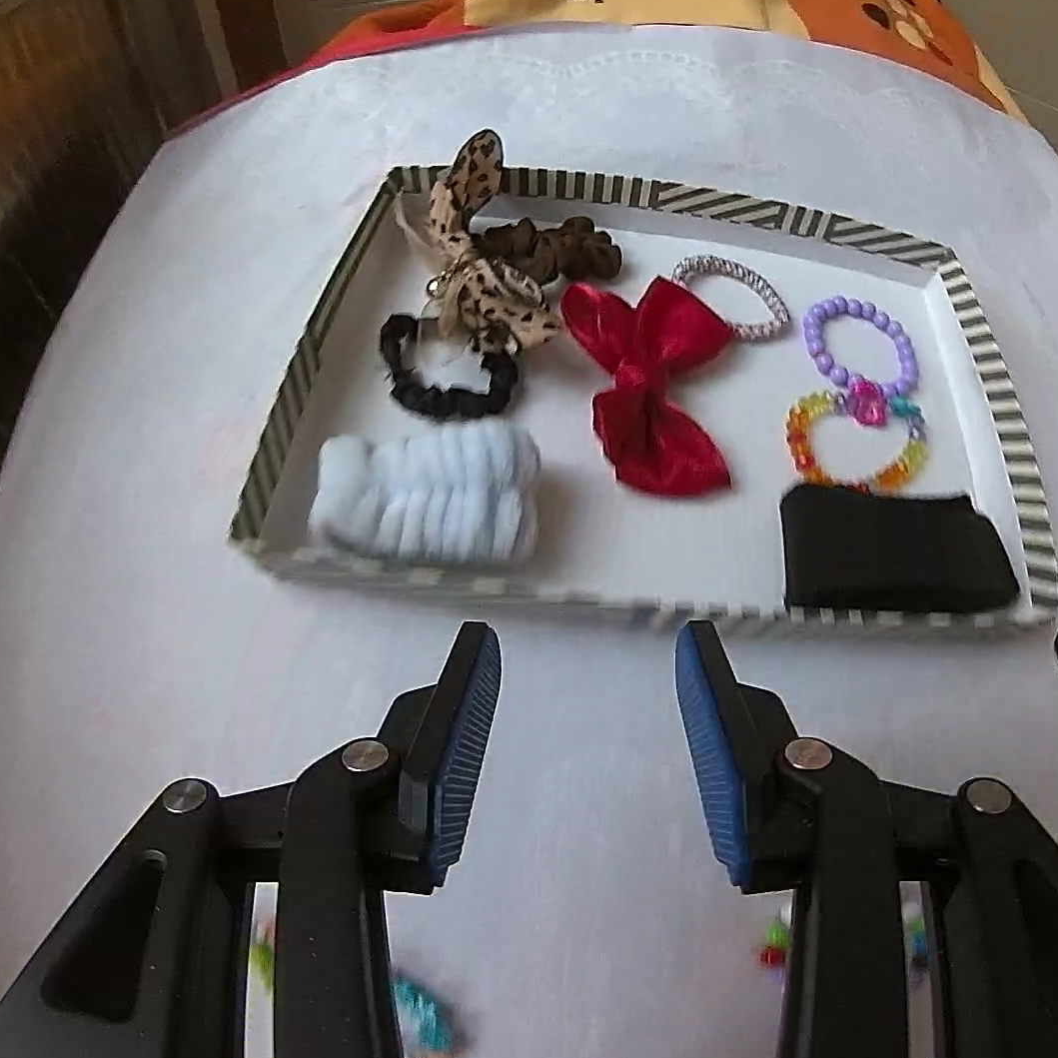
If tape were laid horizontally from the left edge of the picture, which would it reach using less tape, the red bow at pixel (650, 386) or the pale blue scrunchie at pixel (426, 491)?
The pale blue scrunchie
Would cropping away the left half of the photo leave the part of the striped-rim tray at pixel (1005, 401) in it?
Yes
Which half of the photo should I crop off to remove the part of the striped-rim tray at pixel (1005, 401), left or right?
Right
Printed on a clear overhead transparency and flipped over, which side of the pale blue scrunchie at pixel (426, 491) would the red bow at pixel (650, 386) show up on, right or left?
Left
